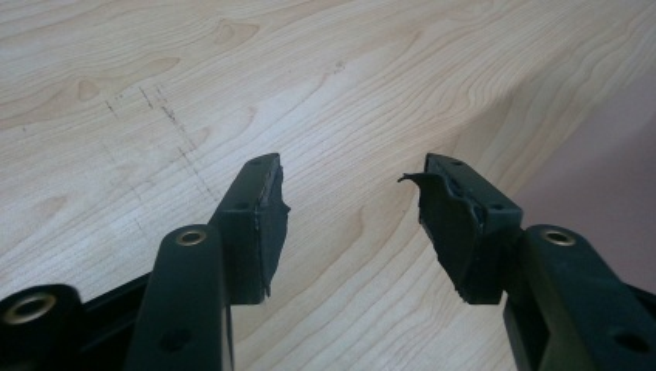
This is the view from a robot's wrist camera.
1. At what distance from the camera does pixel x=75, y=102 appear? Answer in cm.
19.4
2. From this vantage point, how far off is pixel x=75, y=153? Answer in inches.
7.2
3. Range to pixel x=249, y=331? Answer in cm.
16.9
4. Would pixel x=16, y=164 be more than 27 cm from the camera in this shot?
no
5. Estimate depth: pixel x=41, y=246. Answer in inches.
6.3
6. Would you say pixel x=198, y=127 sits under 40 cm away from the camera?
yes
